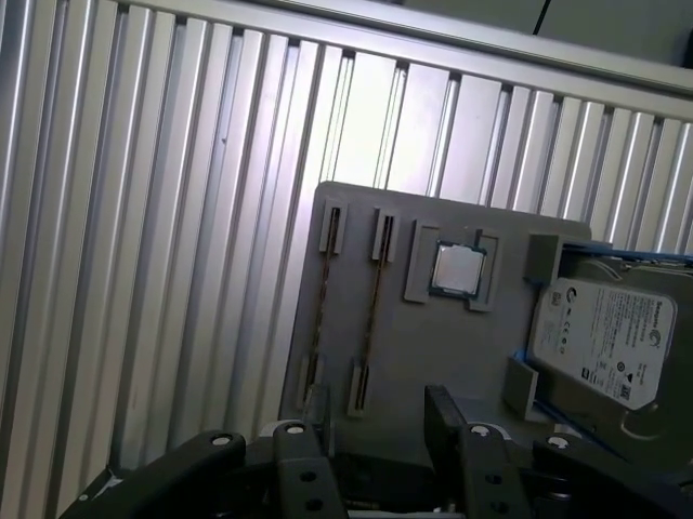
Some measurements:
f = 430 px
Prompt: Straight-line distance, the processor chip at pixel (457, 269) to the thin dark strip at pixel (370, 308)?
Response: Roughly 3 inches.

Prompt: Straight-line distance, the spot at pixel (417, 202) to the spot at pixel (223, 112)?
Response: Roughly 6 inches.

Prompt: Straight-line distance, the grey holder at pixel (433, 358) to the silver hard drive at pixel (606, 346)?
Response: Roughly 5 inches.

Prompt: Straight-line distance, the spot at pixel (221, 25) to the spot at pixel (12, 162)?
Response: Roughly 7 inches.

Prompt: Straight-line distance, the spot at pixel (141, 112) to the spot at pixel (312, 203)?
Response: Roughly 5 inches.

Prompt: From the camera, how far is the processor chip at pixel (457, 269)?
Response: It's 12 inches away.

